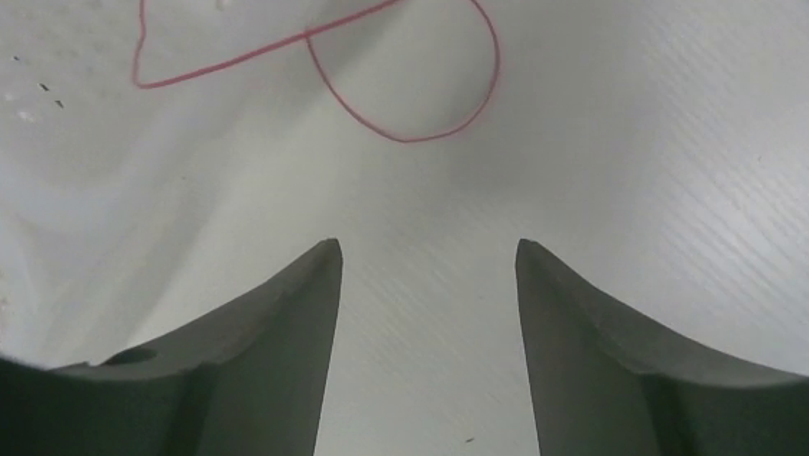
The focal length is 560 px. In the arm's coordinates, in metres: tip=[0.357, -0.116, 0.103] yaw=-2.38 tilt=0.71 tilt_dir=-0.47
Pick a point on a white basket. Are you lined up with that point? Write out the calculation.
White basket: at (72, 147)
Spot straight below the gripper: (488, 190)
Error right in the image ≈ -0.109 m
Error up in the image ≈ 0.028 m
Image right, in the arm's axes = (cos(yaw), sin(yaw)) = (cos(-2.38), sin(-2.38)) = (-0.724, -0.690)
Image up, in the arm's axes = (-sin(yaw), cos(yaw)) = (0.690, -0.724)
Move = error right · image right + error up · image up = -0.109 · (-0.724, -0.690) + 0.028 · (0.690, -0.724) = (0.098, 0.055) m
Target = tip + move = (0.357, -0.116) + (0.098, 0.055) = (0.455, -0.061) m
Length of the move = √(0.098² + 0.055²) = 0.112 m
Lined up (within 0.02 m)? 0.112 ≥ 0.02, so no
